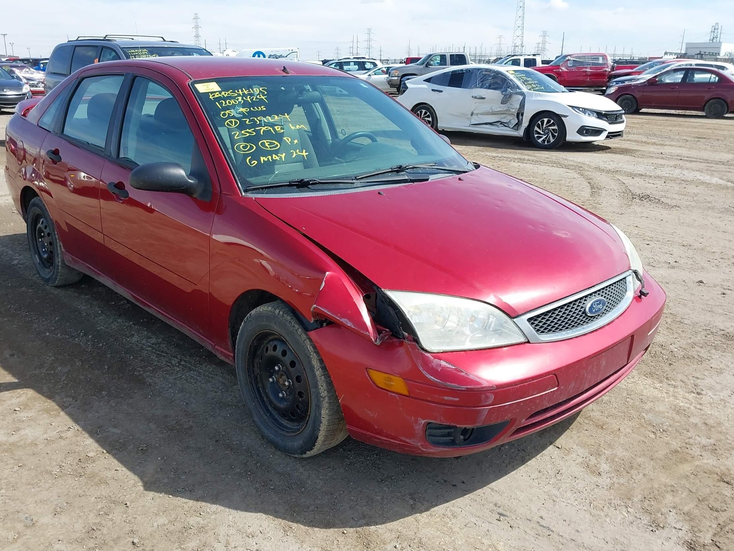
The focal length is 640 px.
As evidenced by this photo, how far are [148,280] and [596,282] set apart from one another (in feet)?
8.04

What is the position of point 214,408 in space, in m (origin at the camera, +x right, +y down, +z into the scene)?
(-0.82, 0.71, 3.44)

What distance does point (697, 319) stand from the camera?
15.4 ft

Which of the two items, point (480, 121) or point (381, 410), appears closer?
point (381, 410)

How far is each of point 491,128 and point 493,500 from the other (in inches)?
455

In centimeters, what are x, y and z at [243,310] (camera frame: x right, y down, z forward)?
(-61, 17, 316)

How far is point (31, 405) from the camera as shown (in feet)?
11.3

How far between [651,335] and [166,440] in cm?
243

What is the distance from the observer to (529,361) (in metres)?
2.52

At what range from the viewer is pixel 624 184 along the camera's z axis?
30.6ft

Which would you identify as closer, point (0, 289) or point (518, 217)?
point (518, 217)

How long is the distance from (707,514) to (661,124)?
16653 mm

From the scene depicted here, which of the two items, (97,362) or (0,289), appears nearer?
(97,362)

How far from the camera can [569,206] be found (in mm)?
3695

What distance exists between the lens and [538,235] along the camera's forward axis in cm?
305

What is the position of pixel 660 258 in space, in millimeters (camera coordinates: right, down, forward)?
(2714, -157, 6032)

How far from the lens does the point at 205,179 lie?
10.4ft

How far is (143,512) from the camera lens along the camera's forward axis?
2.67 meters

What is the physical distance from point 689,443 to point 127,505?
2648mm

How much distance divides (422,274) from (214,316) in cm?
122

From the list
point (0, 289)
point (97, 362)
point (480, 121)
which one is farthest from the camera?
point (480, 121)

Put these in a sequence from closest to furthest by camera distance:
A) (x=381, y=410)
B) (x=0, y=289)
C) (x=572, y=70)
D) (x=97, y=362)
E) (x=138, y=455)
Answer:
1. (x=381, y=410)
2. (x=138, y=455)
3. (x=97, y=362)
4. (x=0, y=289)
5. (x=572, y=70)

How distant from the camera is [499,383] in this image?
7.98ft
